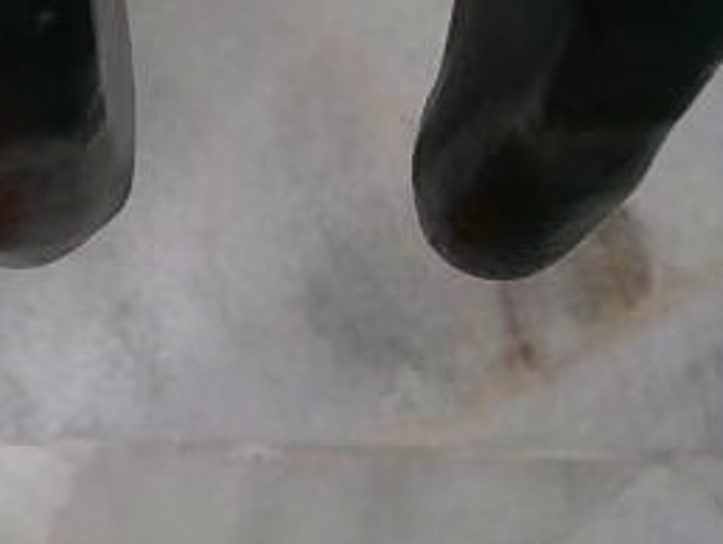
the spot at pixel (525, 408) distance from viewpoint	0.671 m.
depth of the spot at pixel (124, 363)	0.610 m.
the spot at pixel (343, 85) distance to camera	0.645 m.
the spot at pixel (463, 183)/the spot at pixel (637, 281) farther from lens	The spot at pixel (637, 281).
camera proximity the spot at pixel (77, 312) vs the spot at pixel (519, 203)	The spot at pixel (519, 203).
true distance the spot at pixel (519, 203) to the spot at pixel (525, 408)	0.588 m.
